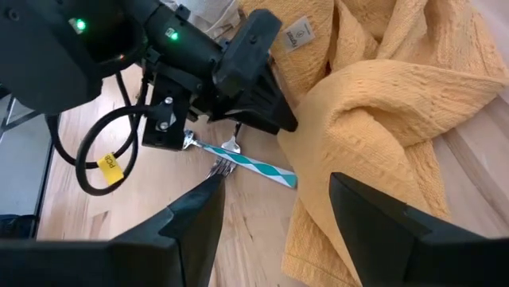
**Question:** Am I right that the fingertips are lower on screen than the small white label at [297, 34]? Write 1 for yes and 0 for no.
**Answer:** 1

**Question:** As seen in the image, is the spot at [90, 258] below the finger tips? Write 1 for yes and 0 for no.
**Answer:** 1

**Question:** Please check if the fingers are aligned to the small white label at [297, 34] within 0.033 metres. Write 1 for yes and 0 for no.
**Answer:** 0

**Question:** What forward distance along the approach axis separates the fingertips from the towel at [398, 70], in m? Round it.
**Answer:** 0.11

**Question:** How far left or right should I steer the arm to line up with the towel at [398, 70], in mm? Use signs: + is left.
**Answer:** -101

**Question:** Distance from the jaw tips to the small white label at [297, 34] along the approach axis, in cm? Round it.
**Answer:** 17

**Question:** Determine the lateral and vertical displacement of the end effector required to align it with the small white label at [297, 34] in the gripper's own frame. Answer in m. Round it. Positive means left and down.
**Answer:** (-0.03, -0.07)

